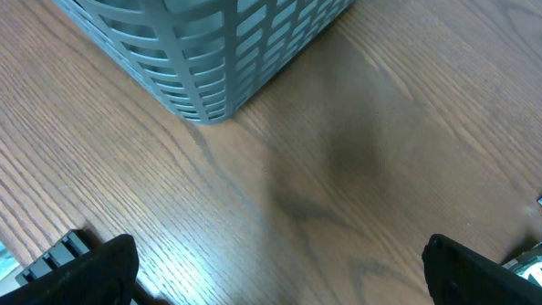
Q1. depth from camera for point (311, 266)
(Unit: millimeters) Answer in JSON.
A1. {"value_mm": 322}

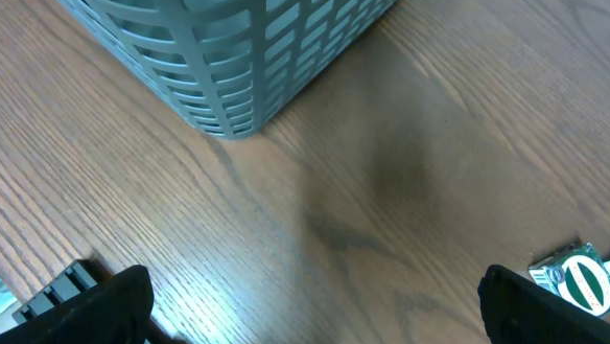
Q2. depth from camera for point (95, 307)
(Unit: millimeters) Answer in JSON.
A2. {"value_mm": 76}

